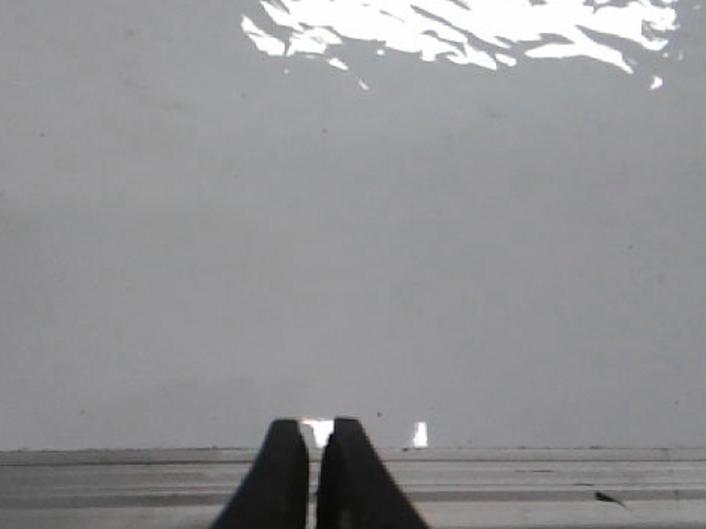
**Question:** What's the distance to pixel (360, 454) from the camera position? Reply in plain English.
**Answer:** Somewhere near 0.099 m.

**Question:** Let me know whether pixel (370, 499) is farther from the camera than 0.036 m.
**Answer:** Yes

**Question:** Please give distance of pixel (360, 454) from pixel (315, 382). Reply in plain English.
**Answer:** That's roughly 0.071 m.

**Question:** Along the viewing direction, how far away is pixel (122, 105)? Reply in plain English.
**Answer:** Depth: 0.169 m.

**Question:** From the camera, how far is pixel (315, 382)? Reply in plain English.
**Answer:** It's about 0.169 m away.

